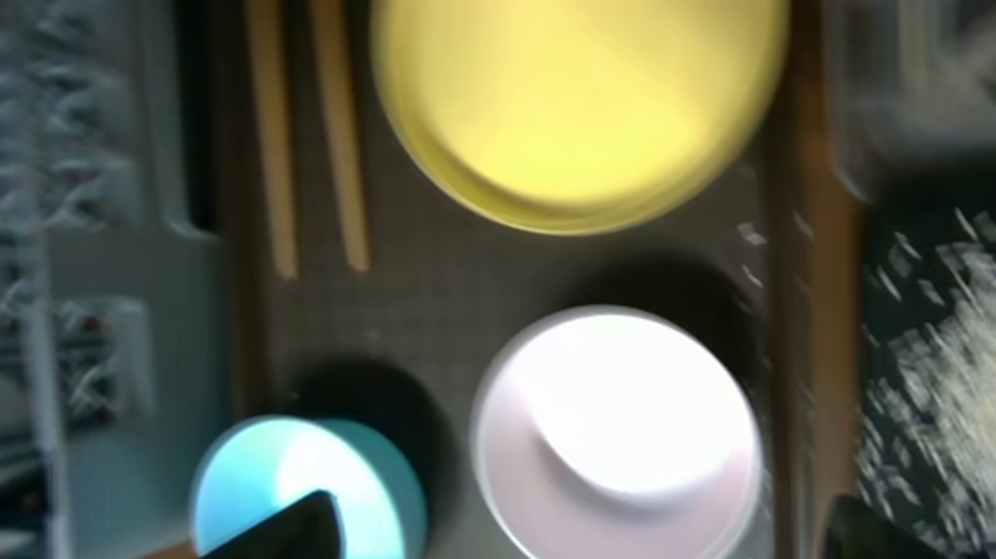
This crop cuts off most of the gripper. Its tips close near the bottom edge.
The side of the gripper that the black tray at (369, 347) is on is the left.
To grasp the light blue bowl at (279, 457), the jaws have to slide left.
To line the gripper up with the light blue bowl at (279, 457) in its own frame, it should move 16.4 centimeters left and 13.0 centimeters down.
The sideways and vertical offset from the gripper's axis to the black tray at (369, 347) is 11.3 centimeters left and 7.3 centimeters down.
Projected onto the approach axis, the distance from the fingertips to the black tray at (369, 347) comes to 21.8 centimeters.
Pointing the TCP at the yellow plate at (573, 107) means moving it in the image up.
